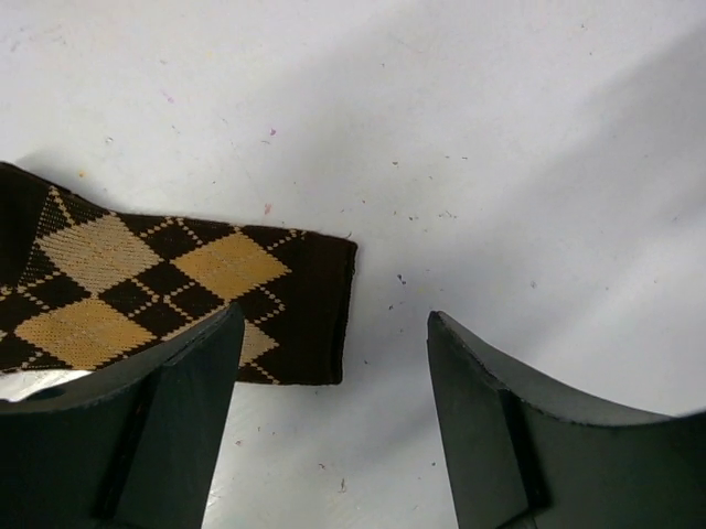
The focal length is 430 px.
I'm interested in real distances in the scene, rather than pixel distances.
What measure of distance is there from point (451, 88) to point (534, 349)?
0.15 metres

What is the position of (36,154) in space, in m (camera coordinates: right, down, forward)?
(-0.156, -0.056, 0.212)

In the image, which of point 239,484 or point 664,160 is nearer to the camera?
point 239,484

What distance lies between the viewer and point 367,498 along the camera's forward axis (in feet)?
0.71

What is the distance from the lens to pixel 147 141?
22.0 cm

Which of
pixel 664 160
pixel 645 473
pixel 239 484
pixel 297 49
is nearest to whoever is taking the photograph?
pixel 645 473

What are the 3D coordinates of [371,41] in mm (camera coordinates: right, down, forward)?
(11, -127, 240)

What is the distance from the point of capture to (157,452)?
0.09m

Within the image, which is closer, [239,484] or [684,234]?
[239,484]

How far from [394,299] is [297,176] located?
0.270ft

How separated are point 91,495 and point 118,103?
210 mm

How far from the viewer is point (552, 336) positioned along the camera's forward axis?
0.779ft

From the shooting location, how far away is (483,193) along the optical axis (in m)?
0.24

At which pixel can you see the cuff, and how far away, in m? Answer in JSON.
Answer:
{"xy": [314, 303], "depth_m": 0.215}

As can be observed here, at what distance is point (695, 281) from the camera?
252 millimetres

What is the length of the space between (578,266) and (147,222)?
23.1 cm

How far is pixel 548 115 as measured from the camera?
9.82 inches

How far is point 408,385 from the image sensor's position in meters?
0.23
